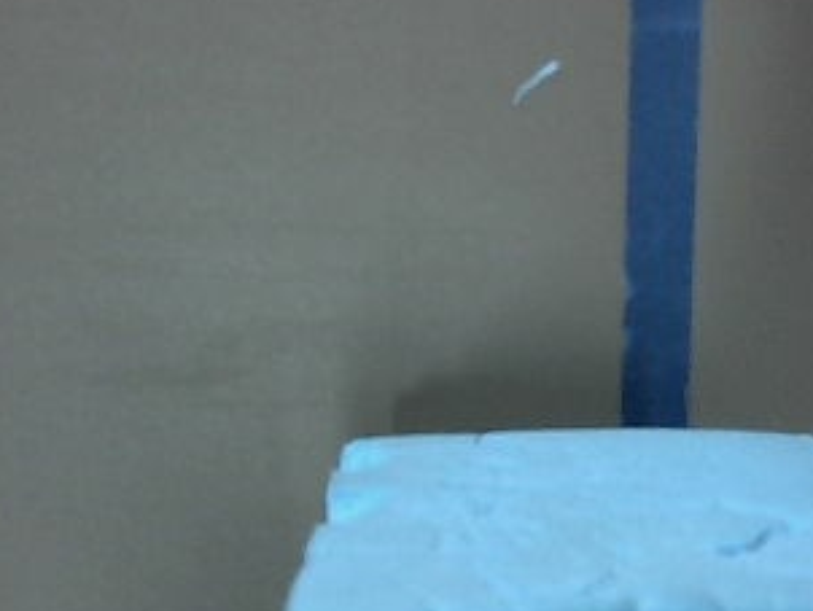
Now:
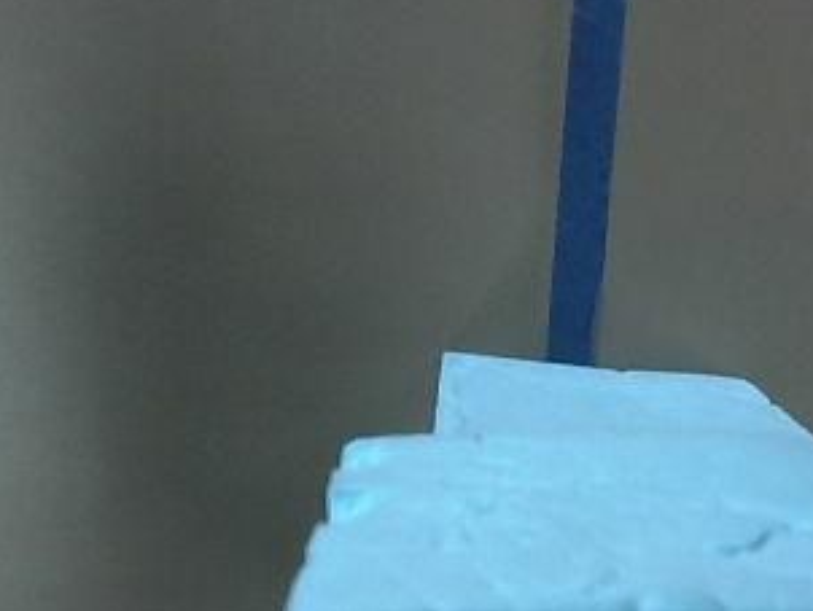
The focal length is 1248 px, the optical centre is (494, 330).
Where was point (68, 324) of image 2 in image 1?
out of view
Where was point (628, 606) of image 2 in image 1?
moved
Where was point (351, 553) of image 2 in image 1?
moved
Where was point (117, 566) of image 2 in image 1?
out of view
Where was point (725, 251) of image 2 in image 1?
out of view
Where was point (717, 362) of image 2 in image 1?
out of view
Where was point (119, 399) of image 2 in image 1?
out of view
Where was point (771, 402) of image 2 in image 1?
out of view
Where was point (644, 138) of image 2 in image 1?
out of view
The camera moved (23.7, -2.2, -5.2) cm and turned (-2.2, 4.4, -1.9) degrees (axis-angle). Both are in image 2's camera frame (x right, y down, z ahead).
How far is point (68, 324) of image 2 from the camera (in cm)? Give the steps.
Same point in image 1: out of view, so can't triangulate
Depth by eye: about 23.9 cm
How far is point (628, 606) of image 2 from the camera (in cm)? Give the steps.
Same point in image 1: it moved, so can't triangulate
Depth by eye: about 12.1 cm
